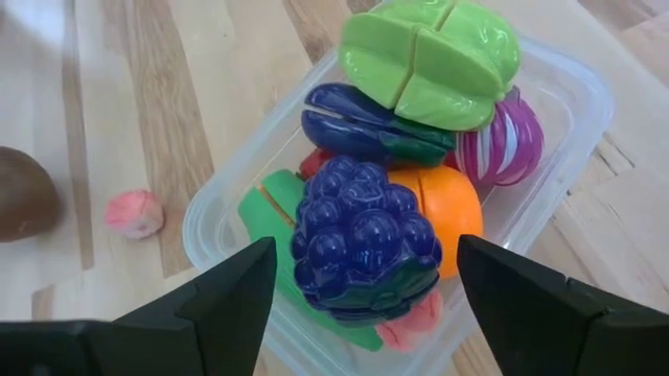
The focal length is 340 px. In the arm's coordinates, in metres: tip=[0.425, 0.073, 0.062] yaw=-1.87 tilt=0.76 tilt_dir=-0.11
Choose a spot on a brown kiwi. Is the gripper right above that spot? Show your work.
Brown kiwi: pixel (28, 194)
Going straight down, the gripper lands at: (368, 248)
Gap right in the picture ≈ -0.210 m
Gap up in the picture ≈ 0.050 m
Picture right, in the arm's axes = (cos(yaw), sin(yaw)) = (cos(-1.87), sin(-1.87)) = (-0.295, -0.956)
Picture up, in the arm's axes = (-sin(yaw), cos(yaw)) = (0.956, -0.295)
Move = gap right * picture right + gap up * picture up = -0.210 * (-0.295, -0.956) + 0.050 * (0.956, -0.295) = (0.110, 0.186) m
New position = tip + move = (0.425, 0.073) + (0.110, 0.186) = (0.535, 0.259) m
Length of the move = sqrt(0.110^2 + 0.186^2) = 0.216 m
Lined up (within 0.02 m)? 0.216 >= 0.02, so no
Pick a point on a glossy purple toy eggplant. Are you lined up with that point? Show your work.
Glossy purple toy eggplant: pixel (356, 130)
Going straight down, the gripper lands at: (368, 248)
Gap right in the picture ≈ -0.004 m
Gap up in the picture ≈ 0.055 m
Picture right, in the arm's axes = (cos(yaw), sin(yaw)) = (cos(-1.87), sin(-1.87)) = (-0.295, -0.956)
Picture up, in the arm's axes = (-sin(yaw), cos(yaw)) = (0.956, -0.295)
Move = gap right * picture right + gap up * picture up = -0.004 * (-0.295, -0.956) + 0.055 * (0.956, -0.295) = (0.054, -0.012) m
New position = tip + move = (0.425, 0.073) + (0.054, -0.012) = (0.479, 0.061) m
Length of the move = sqrt(0.054^2 + (-0.012)^2) = 0.055 m
Lined up (within 0.02 m)? 0.055 >= 0.02, so no
